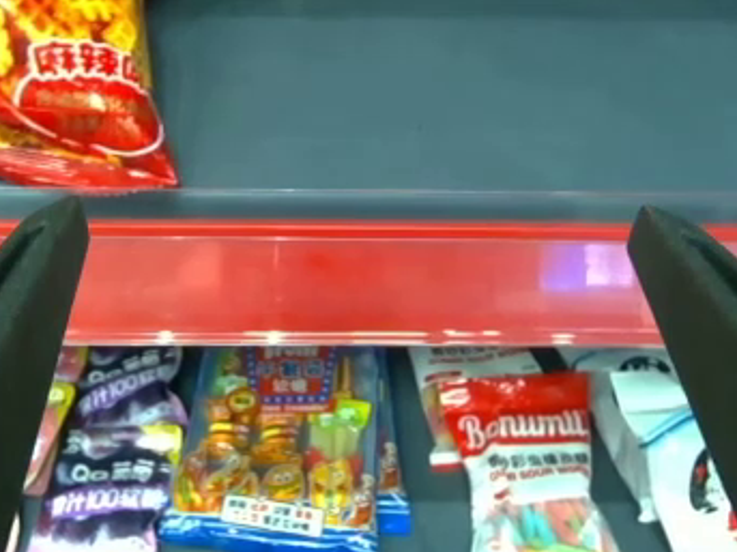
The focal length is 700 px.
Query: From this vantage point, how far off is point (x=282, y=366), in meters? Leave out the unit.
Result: 0.584
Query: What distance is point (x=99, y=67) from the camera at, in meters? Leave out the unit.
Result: 0.193
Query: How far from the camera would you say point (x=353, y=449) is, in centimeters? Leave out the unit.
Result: 54.4
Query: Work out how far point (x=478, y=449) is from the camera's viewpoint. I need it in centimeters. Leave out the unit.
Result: 55.7
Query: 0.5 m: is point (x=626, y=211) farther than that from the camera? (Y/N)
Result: N
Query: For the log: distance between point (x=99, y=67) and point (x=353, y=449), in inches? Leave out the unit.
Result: 15.9
